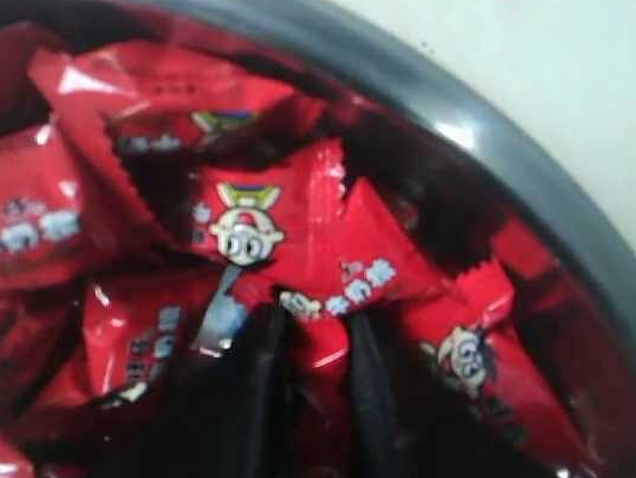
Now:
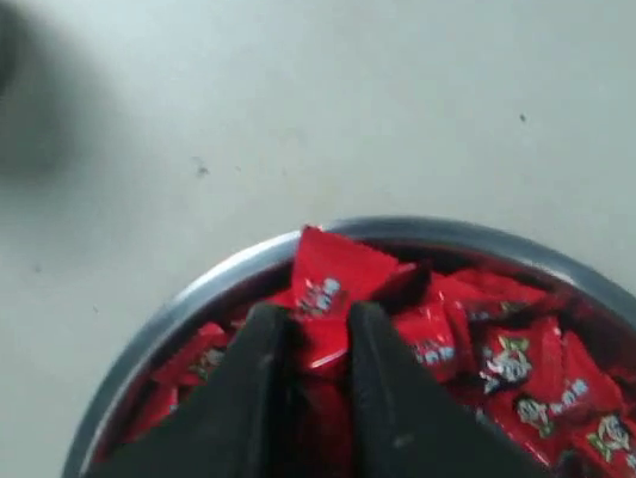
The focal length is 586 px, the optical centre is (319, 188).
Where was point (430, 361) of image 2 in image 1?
[27, 246]
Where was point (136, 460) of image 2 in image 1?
on the gripper
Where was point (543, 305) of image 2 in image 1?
[298, 113]
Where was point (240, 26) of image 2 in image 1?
out of view
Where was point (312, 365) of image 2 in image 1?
moved
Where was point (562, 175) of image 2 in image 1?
out of view
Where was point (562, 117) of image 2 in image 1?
out of view
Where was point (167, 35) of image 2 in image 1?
out of view
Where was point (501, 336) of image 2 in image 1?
[225, 180]
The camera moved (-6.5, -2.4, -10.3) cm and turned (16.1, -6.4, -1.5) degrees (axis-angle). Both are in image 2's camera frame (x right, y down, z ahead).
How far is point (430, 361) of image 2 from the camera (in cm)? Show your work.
Same point in image 1: (27, 246)
Lens distortion: small
Without the rotation = (27, 246) rotated by (-16.1, 6.4, 1.5) degrees = (85, 407)
Shift in x = 85 − 430 = -345 px
Pixels from centre = 85 − 319 = -234 px
Depth = (focal length × move right − pixels from centre × move ahead) ÷ shift = (586 × (-6.5) − (-234) × (-10.3)) ÷ (-345) = (-3809 − 2410.2) ÷ (-345) = -6219.2 ÷ (-345) = 18.0 cm
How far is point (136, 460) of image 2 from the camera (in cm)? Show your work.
Same point in image 1: it moves with the camera, so can't triangulate
Depth by eye ≈ 6.5 cm
